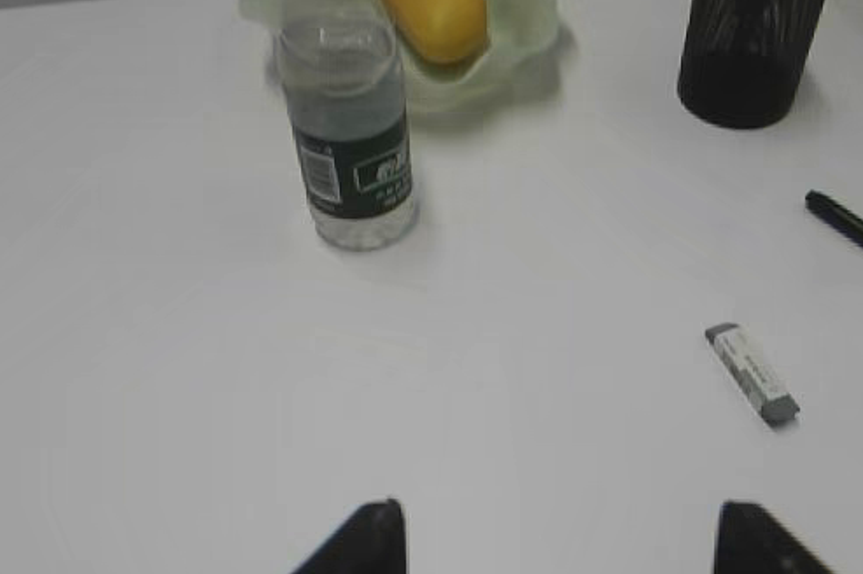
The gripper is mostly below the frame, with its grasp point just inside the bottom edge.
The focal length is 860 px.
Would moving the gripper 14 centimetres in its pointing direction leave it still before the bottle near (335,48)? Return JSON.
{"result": true}
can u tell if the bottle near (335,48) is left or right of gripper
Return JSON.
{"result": "left"}
